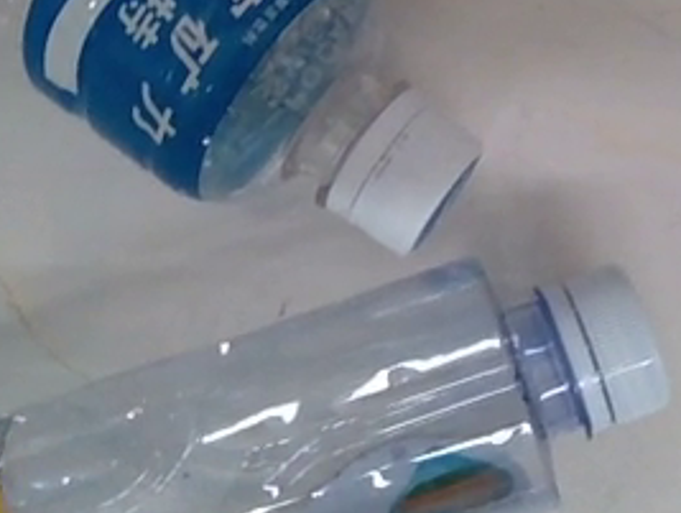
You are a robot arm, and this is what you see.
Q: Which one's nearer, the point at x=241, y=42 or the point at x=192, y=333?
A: the point at x=241, y=42
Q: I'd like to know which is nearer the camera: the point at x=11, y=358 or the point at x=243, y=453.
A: the point at x=243, y=453
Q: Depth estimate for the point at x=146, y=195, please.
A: approx. 0.255 meters
